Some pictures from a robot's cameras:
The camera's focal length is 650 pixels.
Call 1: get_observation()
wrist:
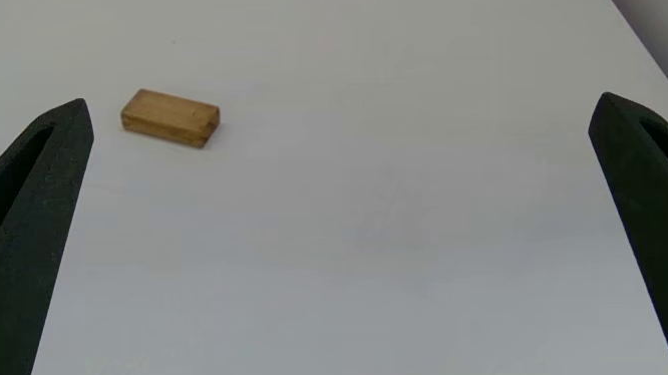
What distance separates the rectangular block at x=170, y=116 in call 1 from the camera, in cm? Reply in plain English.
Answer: From the lens, the rectangular block at x=170, y=116 in call 1 is about 39.0 cm away.
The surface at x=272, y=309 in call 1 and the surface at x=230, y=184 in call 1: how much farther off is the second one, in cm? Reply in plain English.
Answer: Along the viewing axis, the surface at x=230, y=184 in call 1 lies beyond the surface at x=272, y=309 in call 1 by 6.1 cm.
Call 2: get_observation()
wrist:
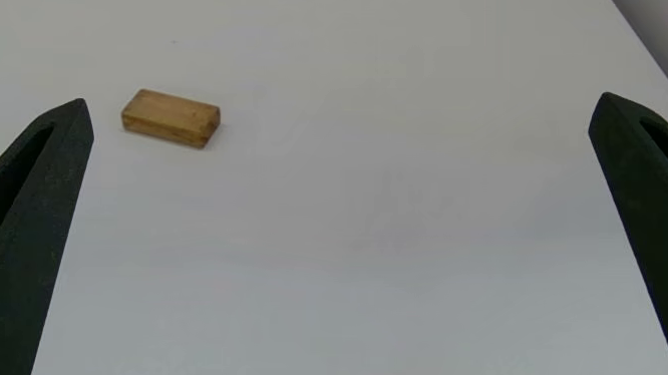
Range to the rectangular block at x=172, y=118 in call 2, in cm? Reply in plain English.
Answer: Relative to the camera, the rectangular block at x=172, y=118 in call 2 sits at a depth of 38.9 cm.
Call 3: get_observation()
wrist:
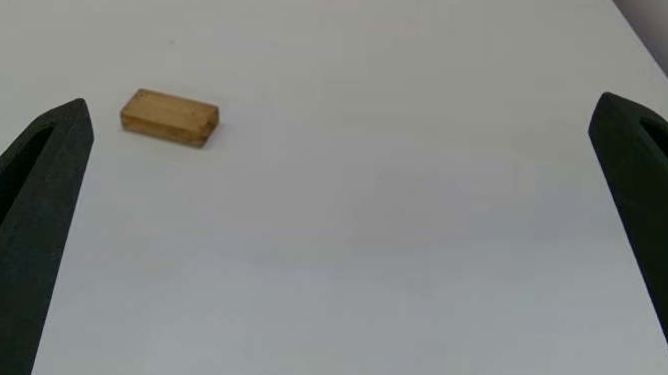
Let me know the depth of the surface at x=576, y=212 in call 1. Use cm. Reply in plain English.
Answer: The surface at x=576, y=212 in call 1 appears at a camera distance of 37.3 cm.
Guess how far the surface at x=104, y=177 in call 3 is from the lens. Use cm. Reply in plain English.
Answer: The camera's distance to the surface at x=104, y=177 in call 3 comes out to 37.2 cm.
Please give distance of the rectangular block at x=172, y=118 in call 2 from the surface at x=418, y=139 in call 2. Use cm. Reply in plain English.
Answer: The surface at x=418, y=139 in call 2 lies at a distance from the rectangular block at x=172, y=118 in call 2 of about 15.5 cm.
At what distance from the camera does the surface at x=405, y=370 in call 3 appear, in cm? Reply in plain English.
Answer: The depth of the surface at x=405, y=370 in call 3 is 29.4 cm.
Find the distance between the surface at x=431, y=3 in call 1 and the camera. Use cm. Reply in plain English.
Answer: The camera sees the surface at x=431, y=3 in call 1 at a depth of 54.9 cm.
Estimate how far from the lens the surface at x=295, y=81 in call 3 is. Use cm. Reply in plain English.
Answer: The camera sees the surface at x=295, y=81 in call 3 at a depth of 45.5 cm.
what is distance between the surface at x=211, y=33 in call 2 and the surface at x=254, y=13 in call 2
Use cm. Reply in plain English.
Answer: The straight-line distance between the surface at x=211, y=33 in call 2 and the surface at x=254, y=13 in call 2 is 4.7 cm.
